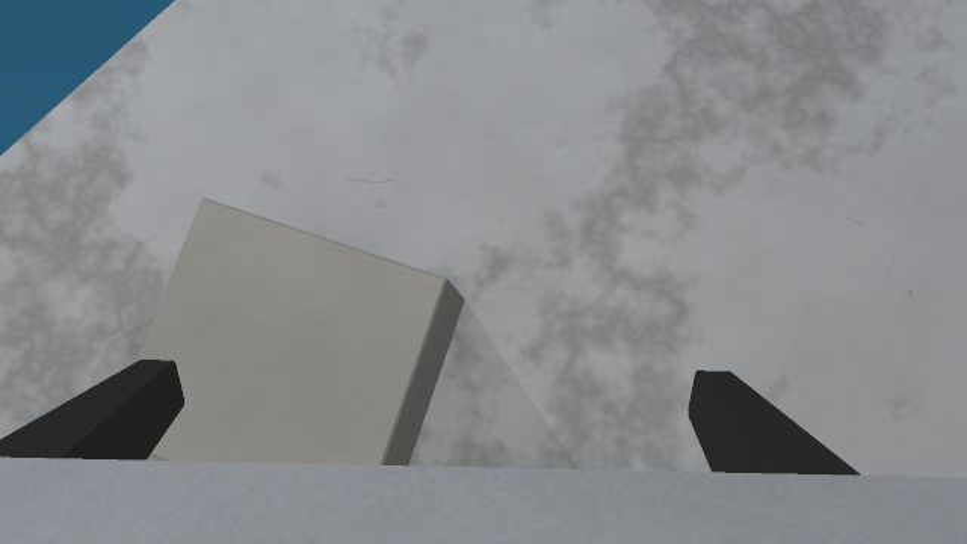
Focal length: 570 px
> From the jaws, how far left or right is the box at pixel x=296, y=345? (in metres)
left 0.047 m
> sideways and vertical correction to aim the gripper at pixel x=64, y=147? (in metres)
left 0.190 m / up 0.011 m
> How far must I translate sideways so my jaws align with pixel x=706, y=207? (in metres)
right 0.106 m
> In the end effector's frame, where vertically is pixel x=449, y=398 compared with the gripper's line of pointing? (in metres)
down 0.084 m
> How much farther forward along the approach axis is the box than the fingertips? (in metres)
~0.055 m
